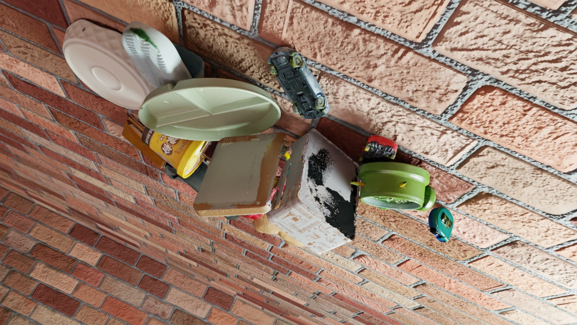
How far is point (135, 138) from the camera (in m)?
0.991
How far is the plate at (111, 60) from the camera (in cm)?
78.7
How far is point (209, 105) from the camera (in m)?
0.673
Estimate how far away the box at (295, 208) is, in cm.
69.6
